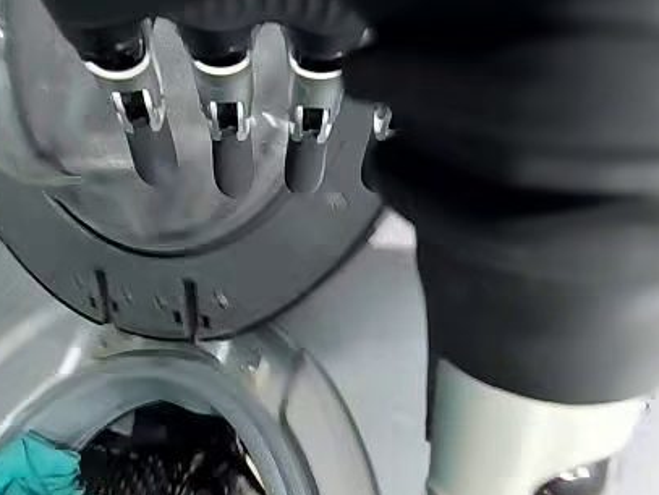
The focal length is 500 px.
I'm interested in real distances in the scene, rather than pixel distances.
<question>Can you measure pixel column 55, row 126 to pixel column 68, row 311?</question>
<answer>I'd say 19 cm.</answer>
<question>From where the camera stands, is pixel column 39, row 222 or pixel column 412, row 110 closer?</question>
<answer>The nearer one is pixel column 412, row 110.</answer>
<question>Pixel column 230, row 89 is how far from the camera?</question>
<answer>It's roughly 17 cm from the lens.</answer>
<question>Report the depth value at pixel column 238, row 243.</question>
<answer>About 35 cm from the camera.</answer>
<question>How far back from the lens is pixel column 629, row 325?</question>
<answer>6 cm, roughly.</answer>
